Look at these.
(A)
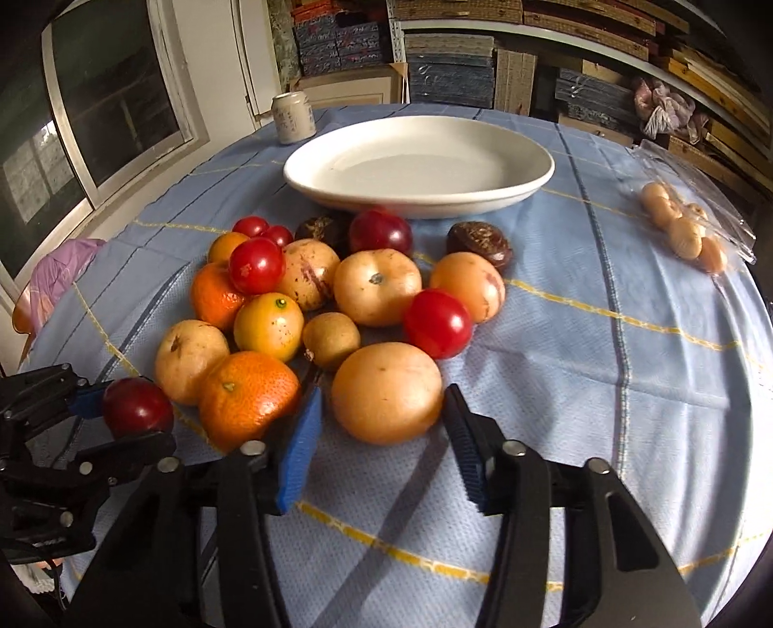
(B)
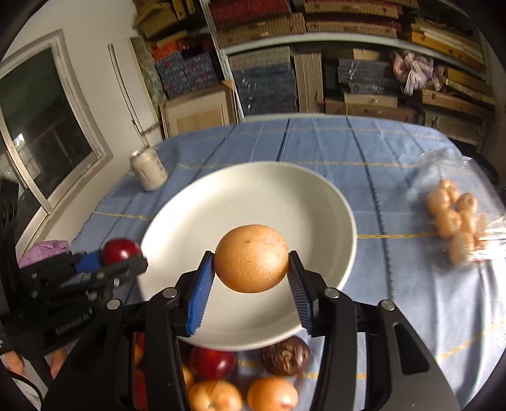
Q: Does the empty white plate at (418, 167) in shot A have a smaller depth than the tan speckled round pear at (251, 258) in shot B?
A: No
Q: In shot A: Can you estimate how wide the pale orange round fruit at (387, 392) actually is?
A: 0.046 m
